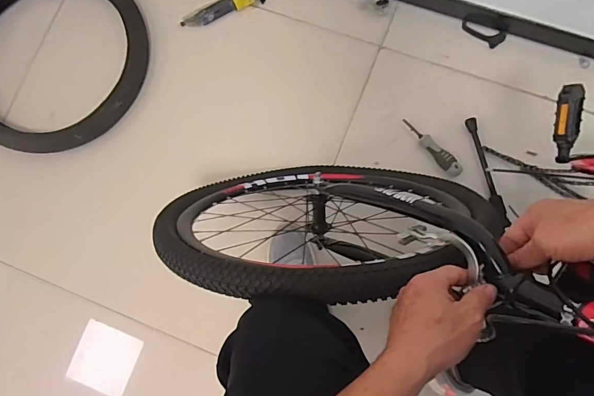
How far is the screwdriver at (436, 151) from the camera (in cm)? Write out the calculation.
Edge pixels: (403, 119), (459, 175)
Real span parallel to the image plane ≈ 17.3 cm
Span in pixels = sqrt((459 - 403)^2 + (175 - 119)^2) = 79 px
Focal length ≈ 410 px
Distance = focal length * real span / span in pixels = 410 * 17.3 / 79 = 89.8 cm
